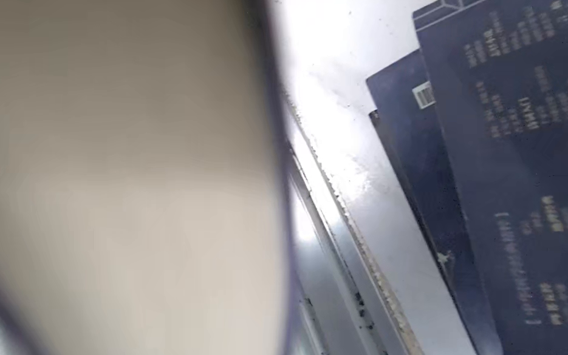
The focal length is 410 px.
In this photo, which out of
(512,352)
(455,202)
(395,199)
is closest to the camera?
(512,352)

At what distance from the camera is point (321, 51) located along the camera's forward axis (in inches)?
10.66

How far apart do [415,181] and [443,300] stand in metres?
0.06

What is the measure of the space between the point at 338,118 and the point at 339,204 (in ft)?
0.16

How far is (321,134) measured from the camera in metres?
0.26

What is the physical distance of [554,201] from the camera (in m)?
0.15

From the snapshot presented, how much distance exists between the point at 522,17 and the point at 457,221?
0.08 m

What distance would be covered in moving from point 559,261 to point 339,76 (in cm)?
14.7

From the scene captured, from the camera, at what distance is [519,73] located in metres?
0.17

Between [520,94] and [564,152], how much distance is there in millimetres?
23

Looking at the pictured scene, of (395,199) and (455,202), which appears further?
(395,199)

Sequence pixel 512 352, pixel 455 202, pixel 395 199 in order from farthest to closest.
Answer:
pixel 395 199 → pixel 455 202 → pixel 512 352

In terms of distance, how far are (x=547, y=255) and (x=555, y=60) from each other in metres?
0.06

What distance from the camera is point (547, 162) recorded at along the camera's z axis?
0.521ft

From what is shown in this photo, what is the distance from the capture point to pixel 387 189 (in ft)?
0.78

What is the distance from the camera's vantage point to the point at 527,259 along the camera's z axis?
6.07 inches

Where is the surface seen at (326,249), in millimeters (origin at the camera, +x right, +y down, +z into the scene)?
(21, 38, 253)

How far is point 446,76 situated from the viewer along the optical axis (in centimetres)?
17.9

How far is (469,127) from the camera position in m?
0.17

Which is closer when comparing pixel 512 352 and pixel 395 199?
pixel 512 352

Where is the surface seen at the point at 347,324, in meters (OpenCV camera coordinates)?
(0.031, 0.074, 0.241)

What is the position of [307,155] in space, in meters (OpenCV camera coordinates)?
(0.012, -0.014, 0.269)
